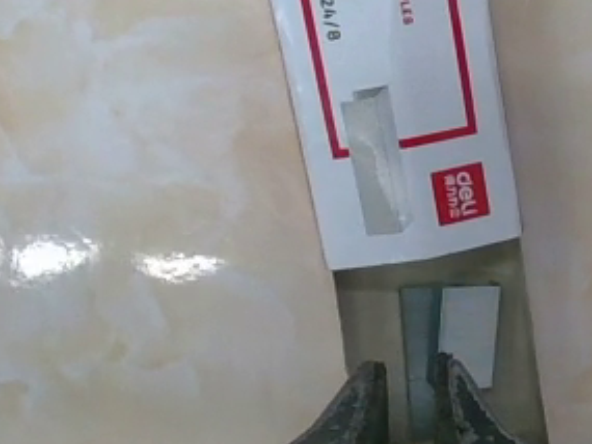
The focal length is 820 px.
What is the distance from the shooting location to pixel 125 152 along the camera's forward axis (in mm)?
166

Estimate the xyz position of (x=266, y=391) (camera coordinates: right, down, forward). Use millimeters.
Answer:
(-6, 36, 173)

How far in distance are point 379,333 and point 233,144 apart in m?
0.05

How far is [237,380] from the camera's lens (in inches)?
6.81

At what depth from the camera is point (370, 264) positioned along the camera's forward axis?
0.493 feet

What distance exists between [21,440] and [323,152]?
3.61 inches

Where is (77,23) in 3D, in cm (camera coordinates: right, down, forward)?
(-4.0, -3.7, 16.3)

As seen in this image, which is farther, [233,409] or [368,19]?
[233,409]

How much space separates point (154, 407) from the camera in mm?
176

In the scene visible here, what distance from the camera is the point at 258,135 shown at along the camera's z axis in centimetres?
16.3

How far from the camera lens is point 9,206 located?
0.560 feet

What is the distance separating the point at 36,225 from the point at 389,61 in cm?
7.8

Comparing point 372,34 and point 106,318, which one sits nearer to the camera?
point 372,34

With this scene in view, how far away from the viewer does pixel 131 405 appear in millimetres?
176

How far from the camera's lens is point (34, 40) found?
16.4cm

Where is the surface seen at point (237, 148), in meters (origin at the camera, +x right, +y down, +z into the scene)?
(-0.011, -0.014, 0.164)

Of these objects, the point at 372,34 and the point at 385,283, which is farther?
the point at 385,283

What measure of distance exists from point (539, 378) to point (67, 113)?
10.9 cm

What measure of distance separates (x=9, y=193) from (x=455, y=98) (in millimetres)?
89

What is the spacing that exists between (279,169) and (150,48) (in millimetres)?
33

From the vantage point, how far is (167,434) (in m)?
0.18
